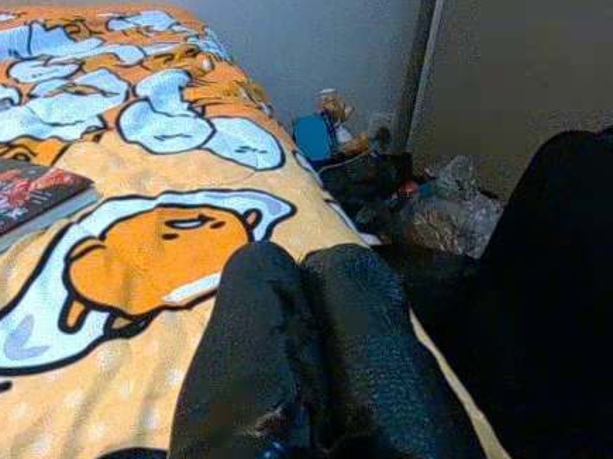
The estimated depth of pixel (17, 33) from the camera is 33.5 inches.
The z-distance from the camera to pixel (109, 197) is 17.5 inches.
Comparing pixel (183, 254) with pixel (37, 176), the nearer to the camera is pixel (183, 254).
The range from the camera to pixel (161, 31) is 40.6 inches.
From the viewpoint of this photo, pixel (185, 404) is 2.5 inches away.
